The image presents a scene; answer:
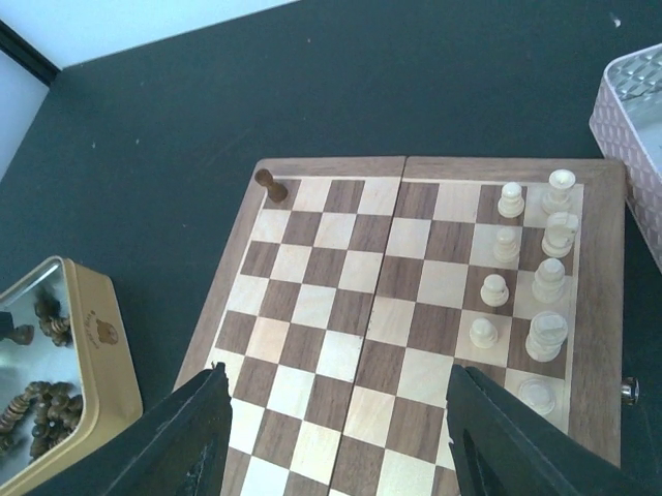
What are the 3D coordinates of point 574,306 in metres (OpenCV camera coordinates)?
(0.144, 0.033, 0.233)

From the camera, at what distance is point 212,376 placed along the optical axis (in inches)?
3.35

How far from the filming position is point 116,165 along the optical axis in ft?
1.68

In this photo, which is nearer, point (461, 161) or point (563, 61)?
point (461, 161)

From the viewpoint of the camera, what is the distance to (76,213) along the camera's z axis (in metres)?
0.50

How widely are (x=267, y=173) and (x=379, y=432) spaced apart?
0.21 metres

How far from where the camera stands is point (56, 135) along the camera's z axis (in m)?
0.61

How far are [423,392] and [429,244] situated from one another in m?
0.10

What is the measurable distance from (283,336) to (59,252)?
0.35m

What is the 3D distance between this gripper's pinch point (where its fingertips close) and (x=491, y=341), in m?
0.17

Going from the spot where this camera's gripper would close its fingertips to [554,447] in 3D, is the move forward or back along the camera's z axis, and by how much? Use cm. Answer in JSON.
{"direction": "back", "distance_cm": 3.8}

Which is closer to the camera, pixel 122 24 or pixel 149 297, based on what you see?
pixel 149 297

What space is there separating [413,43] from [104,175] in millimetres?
401

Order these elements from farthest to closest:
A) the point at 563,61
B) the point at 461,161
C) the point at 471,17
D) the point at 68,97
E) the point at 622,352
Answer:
the point at 68,97 > the point at 471,17 > the point at 563,61 > the point at 461,161 > the point at 622,352

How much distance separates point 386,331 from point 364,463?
0.264 feet

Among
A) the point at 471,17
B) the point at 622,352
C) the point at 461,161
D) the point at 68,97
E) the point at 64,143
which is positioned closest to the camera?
the point at 622,352

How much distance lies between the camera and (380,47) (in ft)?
1.37

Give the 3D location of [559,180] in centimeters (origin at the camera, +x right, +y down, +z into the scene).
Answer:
(13.6, -4.0, 23.5)

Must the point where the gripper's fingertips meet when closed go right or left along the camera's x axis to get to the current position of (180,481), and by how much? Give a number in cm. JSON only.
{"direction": "left", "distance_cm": 2.9}

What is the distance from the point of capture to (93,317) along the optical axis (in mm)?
364

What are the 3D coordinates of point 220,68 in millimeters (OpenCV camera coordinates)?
(-135, -231, 514)

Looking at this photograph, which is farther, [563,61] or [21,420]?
[21,420]

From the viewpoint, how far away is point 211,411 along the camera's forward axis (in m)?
0.08

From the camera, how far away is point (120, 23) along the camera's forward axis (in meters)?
0.62

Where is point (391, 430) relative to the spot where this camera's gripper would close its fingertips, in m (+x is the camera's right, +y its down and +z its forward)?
(0.036, 0.076, 0.147)

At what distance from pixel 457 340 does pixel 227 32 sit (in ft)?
1.67

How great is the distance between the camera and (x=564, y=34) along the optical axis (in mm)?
341
